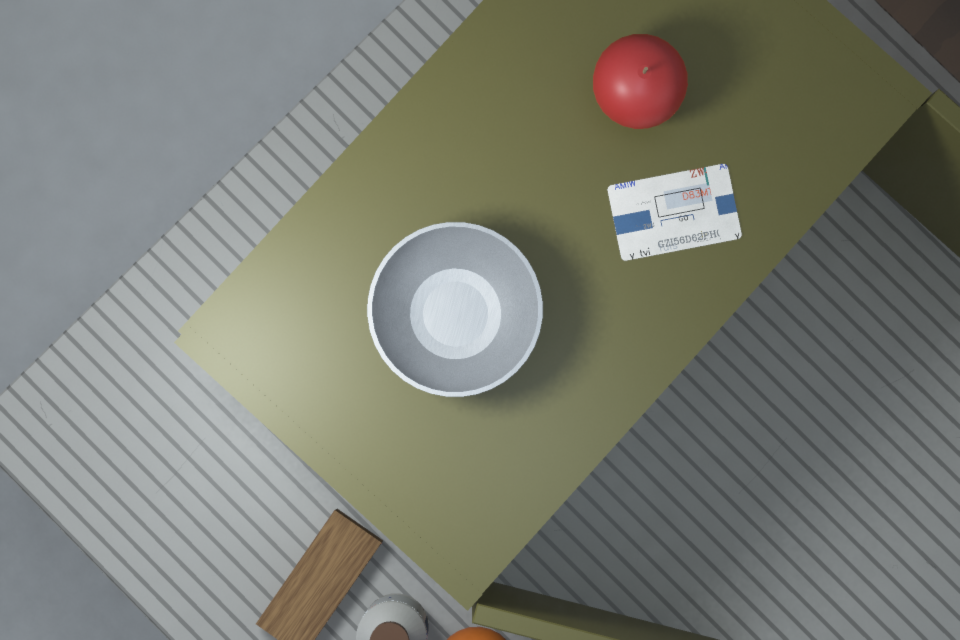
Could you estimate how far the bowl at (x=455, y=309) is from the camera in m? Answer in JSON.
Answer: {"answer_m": 1.20}
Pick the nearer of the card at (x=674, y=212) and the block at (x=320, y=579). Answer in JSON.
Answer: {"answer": "card"}
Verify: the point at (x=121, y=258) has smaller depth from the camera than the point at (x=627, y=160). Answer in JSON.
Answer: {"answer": false}
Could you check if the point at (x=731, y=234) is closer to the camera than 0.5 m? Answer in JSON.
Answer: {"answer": false}
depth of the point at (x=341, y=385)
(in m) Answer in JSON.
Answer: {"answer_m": 1.20}
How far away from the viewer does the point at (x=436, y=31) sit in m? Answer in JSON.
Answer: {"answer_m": 1.47}
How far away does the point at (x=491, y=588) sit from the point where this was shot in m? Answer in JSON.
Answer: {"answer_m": 1.35}
